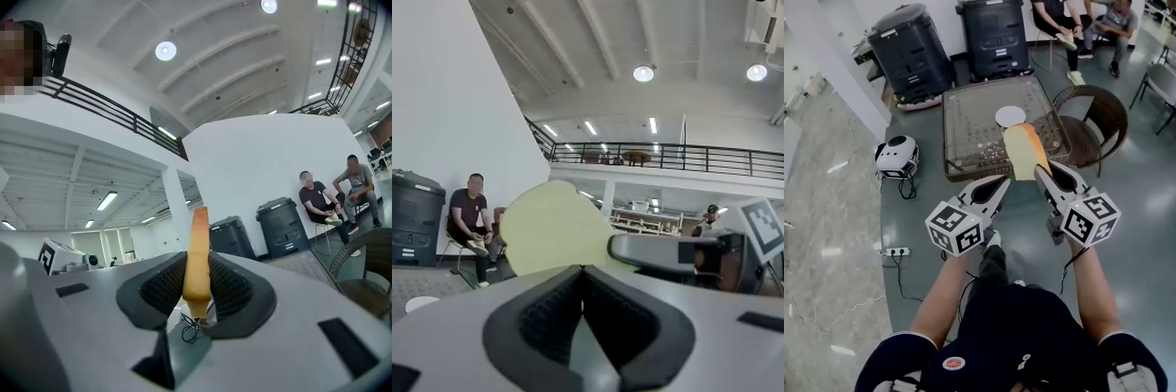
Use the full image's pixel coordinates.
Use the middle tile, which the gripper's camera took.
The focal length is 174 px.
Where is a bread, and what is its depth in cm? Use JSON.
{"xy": [552, 228], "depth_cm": 17.4}
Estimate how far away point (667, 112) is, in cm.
547.7
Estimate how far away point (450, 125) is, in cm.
198.3
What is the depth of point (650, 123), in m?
6.58
